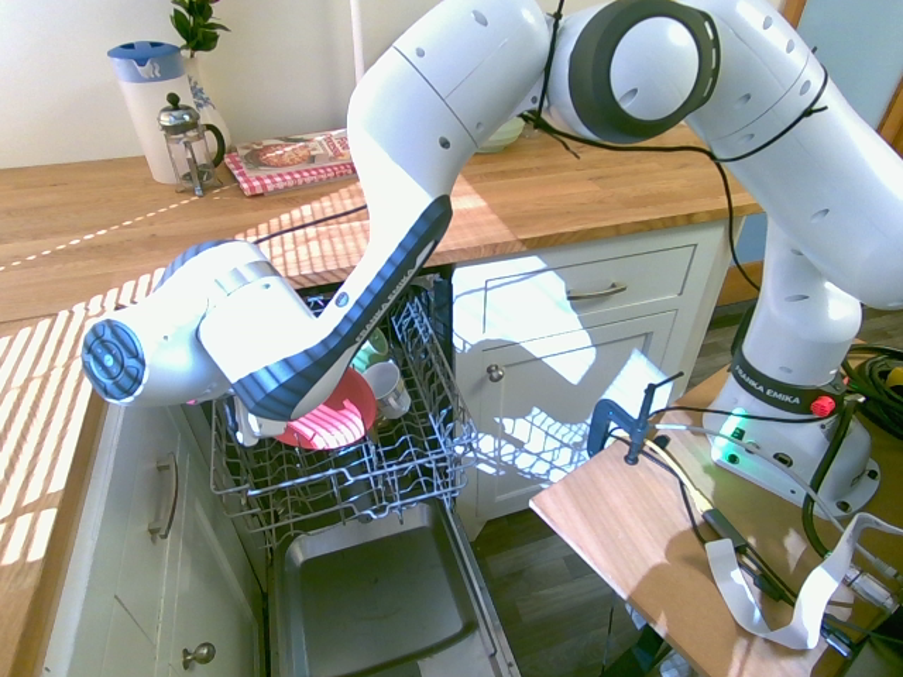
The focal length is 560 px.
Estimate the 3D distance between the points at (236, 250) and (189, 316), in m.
0.071
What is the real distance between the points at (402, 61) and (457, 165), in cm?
8.6
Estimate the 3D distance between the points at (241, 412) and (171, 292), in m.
0.197
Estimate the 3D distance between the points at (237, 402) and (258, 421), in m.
0.032
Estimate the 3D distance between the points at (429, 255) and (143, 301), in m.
0.246
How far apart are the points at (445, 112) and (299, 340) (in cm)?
21.9
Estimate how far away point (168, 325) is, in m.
0.464
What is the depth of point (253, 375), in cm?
47.1
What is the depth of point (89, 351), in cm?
46.5
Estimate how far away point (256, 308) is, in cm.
47.9
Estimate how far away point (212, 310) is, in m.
0.483
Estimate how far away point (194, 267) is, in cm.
48.4
